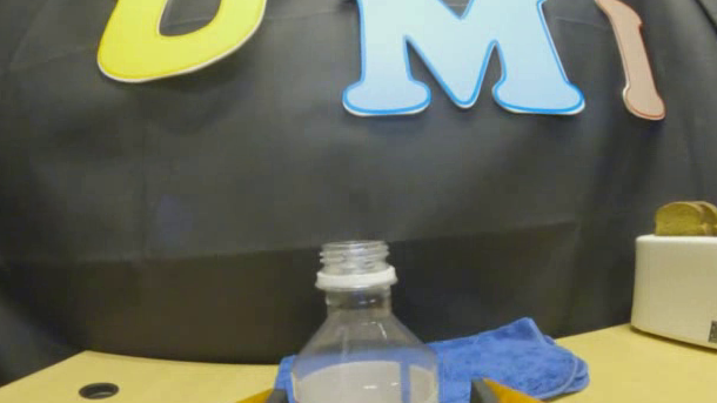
How distant is the surface at (652,174) from the surface at (655,62)?
1. 20 cm
2. 30 cm
3. 69 cm
4. 46 cm
Answer: 2. 30 cm
Find the distance between the surface at (663,281) and the camera.
1. 40 cm
2. 87 cm
3. 19 cm
4. 186 cm
Answer: 1. 40 cm
The surface at (171,67) from the surface at (498,180), distance?
1. 53 cm
2. 106 cm
3. 27 cm
Answer: 1. 53 cm
What's the distance to the surface at (652,174) from the camera position?
1. 52 cm
2. 106 cm
3. 26 cm
4. 216 cm
Answer: 1. 52 cm
Kindly provide the distance between the surface at (339,27) and the surface at (498,336).
1. 26 cm
2. 56 cm
3. 121 cm
Answer: 2. 56 cm
If I'm looking through this camera, how far away is the surface at (498,336)?
1. 46 cm
2. 26 cm
3. 15 cm
4. 79 cm
Answer: 1. 46 cm
